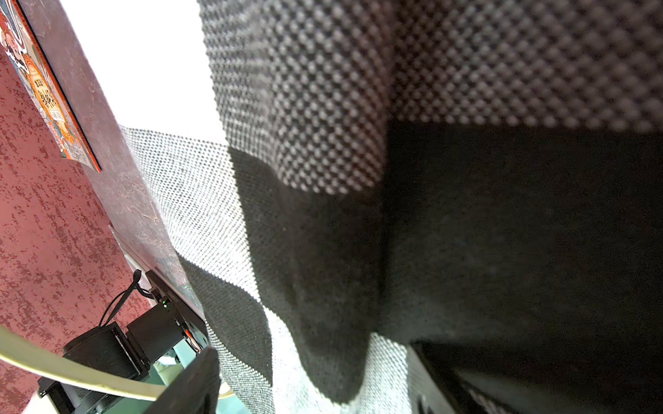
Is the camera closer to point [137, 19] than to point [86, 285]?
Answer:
yep
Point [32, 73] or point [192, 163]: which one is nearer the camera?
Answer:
point [192, 163]
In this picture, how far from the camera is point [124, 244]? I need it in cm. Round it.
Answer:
51cm
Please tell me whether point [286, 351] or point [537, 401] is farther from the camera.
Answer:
point [286, 351]
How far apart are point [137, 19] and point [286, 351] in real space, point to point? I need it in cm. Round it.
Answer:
15cm
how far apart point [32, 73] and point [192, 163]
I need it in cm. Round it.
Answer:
44cm
